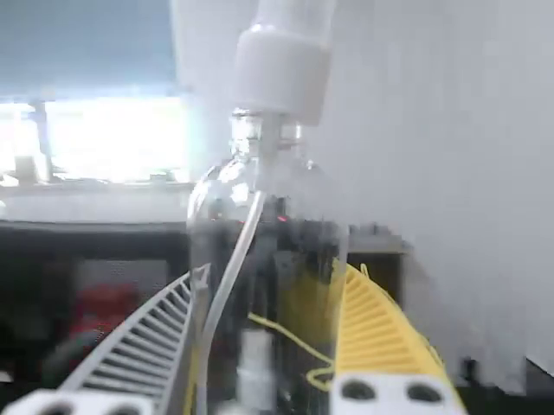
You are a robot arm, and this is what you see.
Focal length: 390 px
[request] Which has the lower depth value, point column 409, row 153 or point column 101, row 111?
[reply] point column 409, row 153
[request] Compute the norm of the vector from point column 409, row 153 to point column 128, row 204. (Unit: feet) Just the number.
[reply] 4.4
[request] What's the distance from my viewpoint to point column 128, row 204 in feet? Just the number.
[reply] 6.4
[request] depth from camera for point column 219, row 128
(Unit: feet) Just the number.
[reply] 6.3
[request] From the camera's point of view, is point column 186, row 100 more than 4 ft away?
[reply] yes
